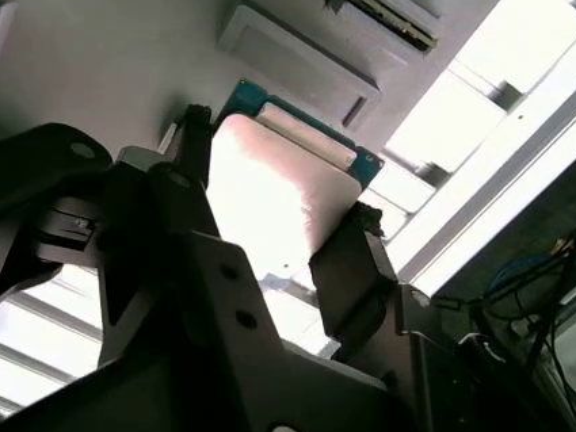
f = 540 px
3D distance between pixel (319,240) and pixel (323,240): 0.001 meters.
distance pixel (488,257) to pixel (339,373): 1.285 meters.
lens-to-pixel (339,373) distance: 0.088 meters.
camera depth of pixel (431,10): 0.187 meters.
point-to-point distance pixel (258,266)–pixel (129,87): 0.090 meters.
